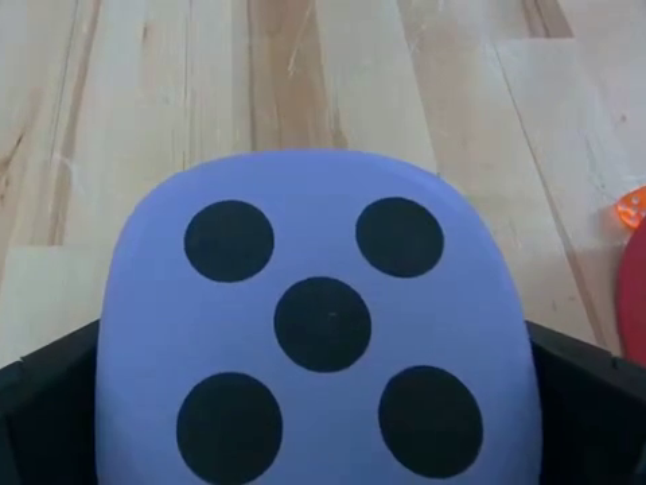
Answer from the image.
The sideways and vertical offset from the gripper's axis to the tiny orange die at pixel (635, 204) is 139 mm right and 12 mm up.
To be level with the tiny orange die at pixel (635, 204), the gripper must still advance 73 mm.
The violet-blue die at pixel (316, 330) sits 38 mm from the gripper's fingertips.
